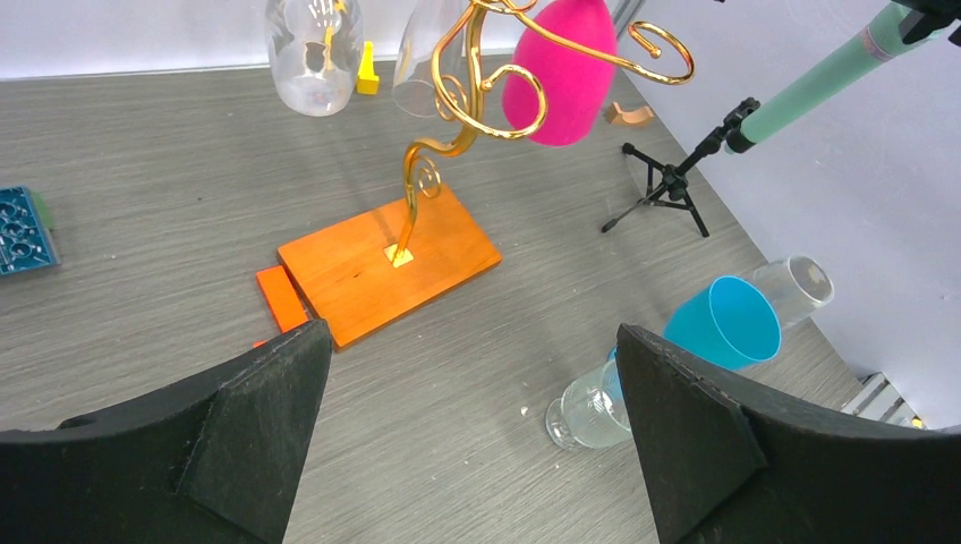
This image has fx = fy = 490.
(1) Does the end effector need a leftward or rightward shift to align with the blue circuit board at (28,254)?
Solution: left
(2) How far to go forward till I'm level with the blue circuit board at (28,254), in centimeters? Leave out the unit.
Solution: 18.0
